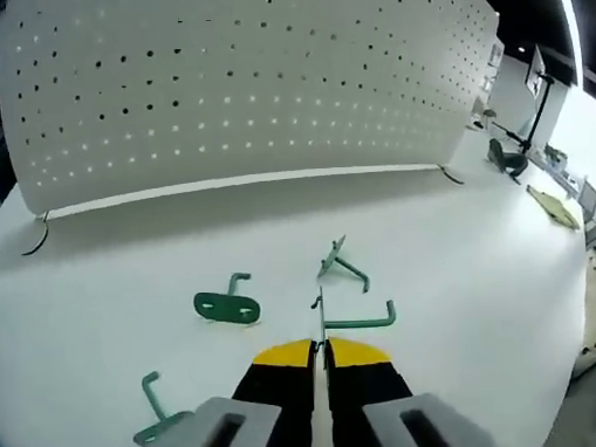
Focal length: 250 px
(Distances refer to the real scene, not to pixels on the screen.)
Measured point to point, the spot at (171, 90) and the spot at (186, 53) are 0.038 m apart.
From the lens, the spot at (171, 90) is about 0.182 m away.
The distance separating the spot at (226, 132) and the spot at (341, 248) is roughly 0.164 m.
Along the camera's viewing axis, the spot at (186, 53) is 0.165 m out.
Straight-line distance, the spot at (182, 329) to the spot at (302, 199): 0.187 m.
The distance between the lens and the spot at (302, 199) is 0.279 m.
Of the spot at (182, 329) and the spot at (238, 46), the lower depth value goes to the spot at (182, 329).
The depth of the spot at (341, 248) is 0.228 m.
